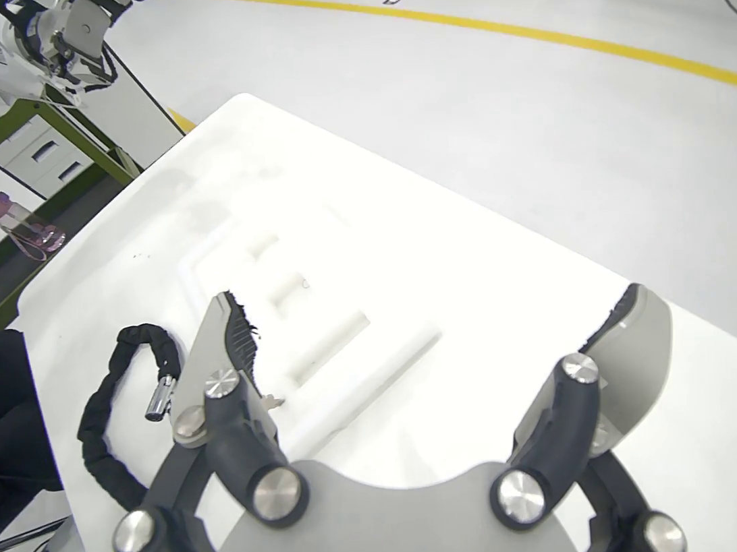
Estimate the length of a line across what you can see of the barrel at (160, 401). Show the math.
Physical size: about 5.0 cm
Edge pixels: (152, 420), (171, 376)
Apparent size = sqrt((171 - 152)^2 + (420 - 376)^2) = 48 px
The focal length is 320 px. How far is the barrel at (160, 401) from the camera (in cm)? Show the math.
Depth = focal length * physical size / apparent size = 320 * 5.0 / 48 = 33.3 cm
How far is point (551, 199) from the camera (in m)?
1.09
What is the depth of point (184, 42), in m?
2.69
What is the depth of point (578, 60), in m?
1.41
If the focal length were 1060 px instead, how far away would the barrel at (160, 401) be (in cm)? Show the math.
Depth = focal length * physical size / apparent size = 1060 * 5.0 / 48 = 110.4 cm
